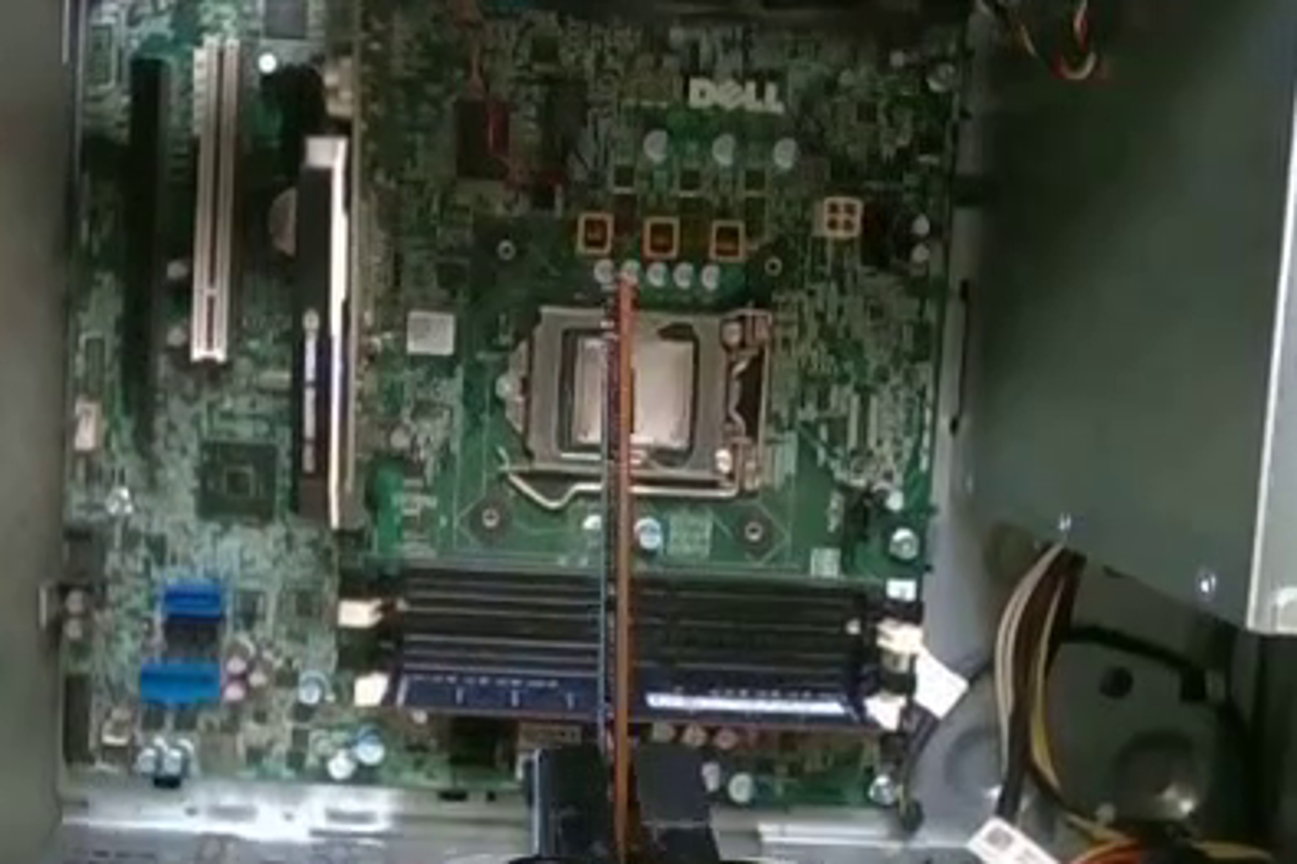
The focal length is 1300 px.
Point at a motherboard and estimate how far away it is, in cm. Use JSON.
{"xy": [372, 192], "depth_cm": 30.7}
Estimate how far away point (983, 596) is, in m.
0.381
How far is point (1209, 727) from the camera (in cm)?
38.7
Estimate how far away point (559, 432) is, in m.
0.363
